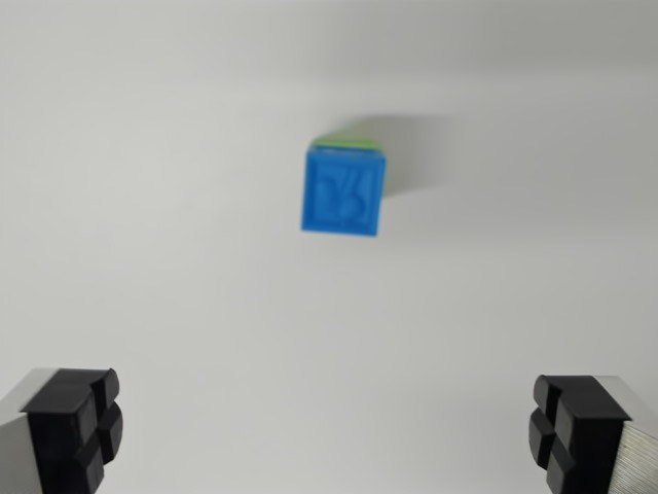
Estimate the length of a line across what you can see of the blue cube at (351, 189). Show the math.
Physical size: about 5.1 cm
Edges: (305, 186), (381, 192)
Size in pixels = sqrt((381 - 305)^2 + (192 - 186)^2) = 76 px
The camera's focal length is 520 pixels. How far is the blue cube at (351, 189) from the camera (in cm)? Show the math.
Depth = focal length * physical size / size in pixels = 520 * 5.1 / 76 = 34.9 cm
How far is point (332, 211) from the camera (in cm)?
35.8
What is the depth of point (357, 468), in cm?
54.0
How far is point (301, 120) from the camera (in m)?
0.442
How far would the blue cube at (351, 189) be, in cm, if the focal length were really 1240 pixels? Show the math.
Depth = focal length * physical size / size in pixels = 1240 * 5.1 / 76 = 83.2 cm
